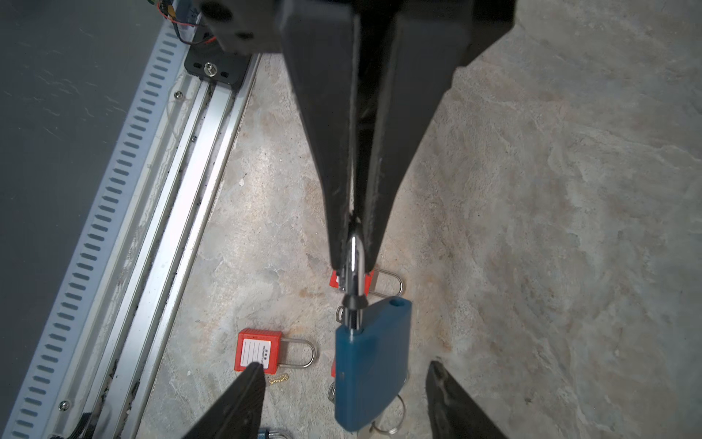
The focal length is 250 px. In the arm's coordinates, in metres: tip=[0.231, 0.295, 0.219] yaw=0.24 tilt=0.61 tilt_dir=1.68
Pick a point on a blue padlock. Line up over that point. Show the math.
Blue padlock: pixel (371, 349)
Spot straight below the gripper: (335, 378)
Error right in the picture ≈ 0.013 m
Error up in the picture ≈ 0.010 m
Picture right, in the arm's axes = (cos(yaw), sin(yaw)) = (cos(0.24), sin(0.24)) = (0.971, 0.238)
Picture up, in the arm's axes = (-sin(yaw), cos(yaw)) = (-0.238, 0.971)
Move = error right * picture right + error up * picture up = 0.013 * (0.971, 0.238) + 0.010 * (-0.238, 0.971) = (0.010, 0.013) m
Target = tip + move = (0.231, 0.295) + (0.010, 0.013) = (0.241, 0.308) m
Distance to move = sqrt(0.010^2 + 0.013^2) = 0.016 m
Lined up before moving (within 0.02 m)? 0.016 < 0.02, so yes
